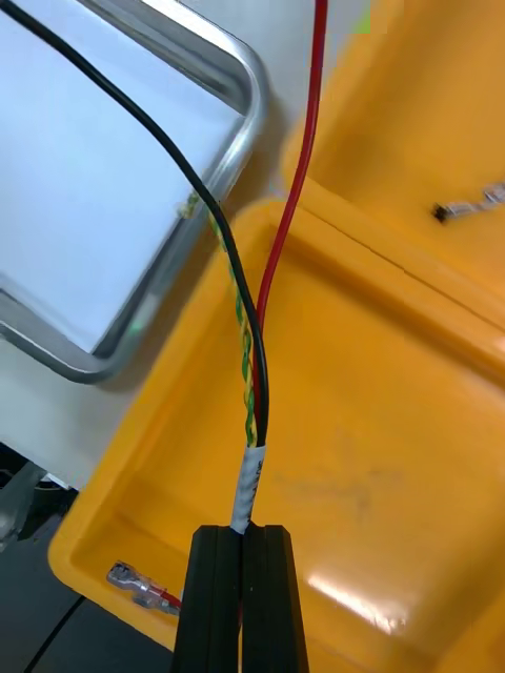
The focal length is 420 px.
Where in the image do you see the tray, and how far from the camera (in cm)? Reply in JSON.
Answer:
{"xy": [247, 105], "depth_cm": 27.4}

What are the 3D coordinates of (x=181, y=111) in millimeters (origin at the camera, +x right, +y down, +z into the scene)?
(-44, -159, 293)

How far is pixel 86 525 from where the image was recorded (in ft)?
0.940

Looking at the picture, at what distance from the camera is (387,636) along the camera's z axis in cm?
34.8

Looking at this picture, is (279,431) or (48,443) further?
(48,443)

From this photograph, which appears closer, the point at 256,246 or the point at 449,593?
the point at 256,246

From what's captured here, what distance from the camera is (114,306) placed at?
32.1 cm

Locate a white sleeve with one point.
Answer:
[247, 484]

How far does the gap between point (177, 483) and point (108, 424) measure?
7.5cm

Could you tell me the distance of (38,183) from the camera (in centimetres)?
31.3

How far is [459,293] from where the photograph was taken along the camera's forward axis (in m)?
0.236

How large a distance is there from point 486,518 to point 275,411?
7.32 inches

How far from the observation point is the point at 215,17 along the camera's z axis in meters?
0.283

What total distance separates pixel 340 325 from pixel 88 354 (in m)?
0.195

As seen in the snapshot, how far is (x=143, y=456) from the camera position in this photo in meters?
0.340

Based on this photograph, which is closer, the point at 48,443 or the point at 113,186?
the point at 113,186

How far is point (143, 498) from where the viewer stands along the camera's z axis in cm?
35.0

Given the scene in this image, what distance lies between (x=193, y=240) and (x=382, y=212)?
0.134 m

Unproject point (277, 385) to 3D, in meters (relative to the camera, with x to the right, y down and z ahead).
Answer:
(0.026, 0.038, 0.321)
